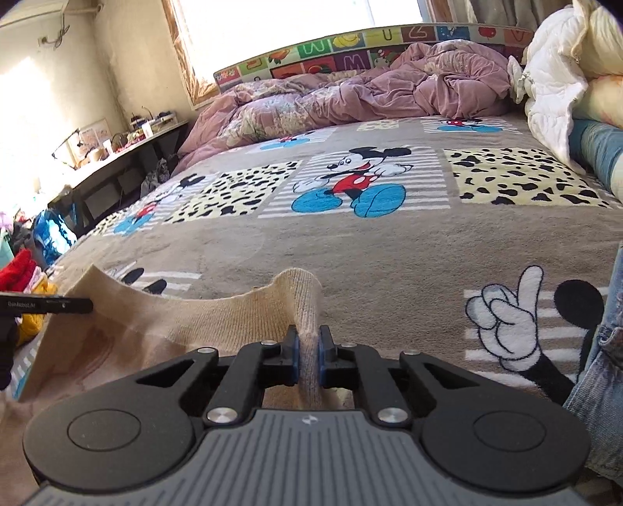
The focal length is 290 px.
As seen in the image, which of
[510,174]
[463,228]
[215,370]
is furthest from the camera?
[510,174]

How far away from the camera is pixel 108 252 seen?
56.0 centimetres

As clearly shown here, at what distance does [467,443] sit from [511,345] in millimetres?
183

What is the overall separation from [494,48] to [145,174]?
7.857 ft

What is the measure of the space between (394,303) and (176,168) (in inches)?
60.56

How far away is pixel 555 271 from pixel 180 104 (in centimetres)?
200.7

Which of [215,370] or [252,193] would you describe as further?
[252,193]

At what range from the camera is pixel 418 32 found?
0.938 meters

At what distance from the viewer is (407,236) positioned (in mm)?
324

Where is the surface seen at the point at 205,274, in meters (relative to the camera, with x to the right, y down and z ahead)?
(-0.133, 0.015, 0.358)

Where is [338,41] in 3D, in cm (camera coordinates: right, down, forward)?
(14.6, -105.1, 108.7)

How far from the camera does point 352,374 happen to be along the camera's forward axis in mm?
90

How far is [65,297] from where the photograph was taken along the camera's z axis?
0.254 meters

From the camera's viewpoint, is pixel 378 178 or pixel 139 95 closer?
pixel 378 178

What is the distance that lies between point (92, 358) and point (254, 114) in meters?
1.141

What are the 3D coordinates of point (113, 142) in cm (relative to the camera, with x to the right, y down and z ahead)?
(-129.2, -79.8, 149.5)

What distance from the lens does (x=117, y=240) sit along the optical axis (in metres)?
0.609

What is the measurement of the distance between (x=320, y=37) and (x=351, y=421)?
5.038 feet

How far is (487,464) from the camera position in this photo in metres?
0.036

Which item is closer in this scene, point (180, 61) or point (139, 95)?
point (180, 61)

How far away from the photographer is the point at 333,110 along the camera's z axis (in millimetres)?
997

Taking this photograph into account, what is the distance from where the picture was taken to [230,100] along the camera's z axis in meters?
1.250

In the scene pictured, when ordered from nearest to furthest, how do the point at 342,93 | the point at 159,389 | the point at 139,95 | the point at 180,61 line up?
the point at 159,389, the point at 342,93, the point at 180,61, the point at 139,95
